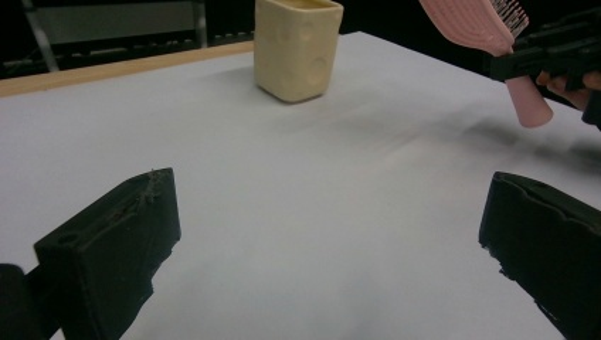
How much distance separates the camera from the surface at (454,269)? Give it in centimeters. 22.1
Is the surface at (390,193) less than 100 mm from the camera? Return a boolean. False
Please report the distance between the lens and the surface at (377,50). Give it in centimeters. 60.4
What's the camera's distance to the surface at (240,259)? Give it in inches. 8.1
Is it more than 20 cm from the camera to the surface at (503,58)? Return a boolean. True
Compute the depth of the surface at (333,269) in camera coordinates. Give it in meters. 0.209
